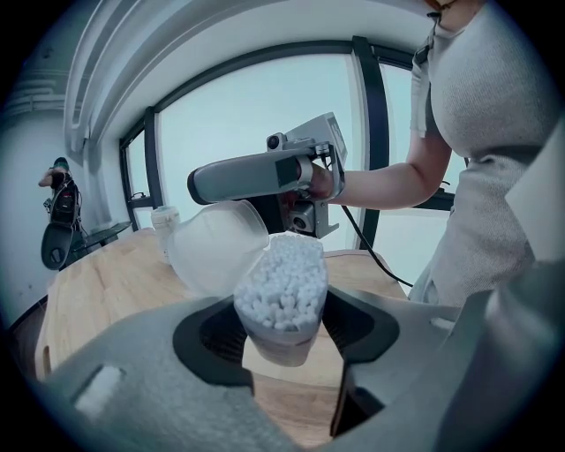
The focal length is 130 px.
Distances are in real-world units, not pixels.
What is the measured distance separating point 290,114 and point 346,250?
0.721 meters

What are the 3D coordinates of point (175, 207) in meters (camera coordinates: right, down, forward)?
(-0.337, -0.044, 0.339)

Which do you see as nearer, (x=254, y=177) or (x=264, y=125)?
(x=254, y=177)

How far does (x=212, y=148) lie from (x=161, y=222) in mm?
680

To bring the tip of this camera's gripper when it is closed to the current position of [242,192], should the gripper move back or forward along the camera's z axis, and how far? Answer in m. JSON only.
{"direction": "back", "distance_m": 0.027}

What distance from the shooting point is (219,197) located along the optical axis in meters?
0.078

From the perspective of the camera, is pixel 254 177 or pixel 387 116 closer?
pixel 254 177

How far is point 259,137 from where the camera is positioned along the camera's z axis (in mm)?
672

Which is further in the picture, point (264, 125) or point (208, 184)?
point (264, 125)

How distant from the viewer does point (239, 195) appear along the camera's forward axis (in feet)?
0.273

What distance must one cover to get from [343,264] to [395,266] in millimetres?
718

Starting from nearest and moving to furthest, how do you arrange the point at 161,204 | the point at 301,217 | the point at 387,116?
the point at 301,217 → the point at 387,116 → the point at 161,204

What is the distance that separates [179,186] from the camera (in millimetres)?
905

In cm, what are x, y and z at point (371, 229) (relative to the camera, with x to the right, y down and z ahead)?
(44.8, 4.0, 62.3)

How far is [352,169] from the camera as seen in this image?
628 mm

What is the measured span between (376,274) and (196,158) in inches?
46.02

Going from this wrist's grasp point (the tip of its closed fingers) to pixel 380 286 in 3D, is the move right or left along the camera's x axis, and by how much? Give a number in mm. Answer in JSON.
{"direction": "right", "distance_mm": 221}

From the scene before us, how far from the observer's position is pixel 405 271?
732 mm

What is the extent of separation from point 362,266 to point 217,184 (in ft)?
1.325

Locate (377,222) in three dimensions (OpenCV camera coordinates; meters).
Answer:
(0.476, 0.003, 0.608)

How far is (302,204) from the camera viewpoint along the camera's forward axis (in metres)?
0.158

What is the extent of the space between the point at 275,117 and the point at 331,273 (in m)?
0.786

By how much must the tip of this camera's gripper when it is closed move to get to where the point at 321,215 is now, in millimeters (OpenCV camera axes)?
(36, -61, 45)

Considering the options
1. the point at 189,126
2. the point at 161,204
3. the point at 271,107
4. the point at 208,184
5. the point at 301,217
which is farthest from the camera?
the point at 161,204

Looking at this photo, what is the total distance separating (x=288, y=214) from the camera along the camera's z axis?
0.177 meters

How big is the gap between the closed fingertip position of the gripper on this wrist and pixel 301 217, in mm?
72

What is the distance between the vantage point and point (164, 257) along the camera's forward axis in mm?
331
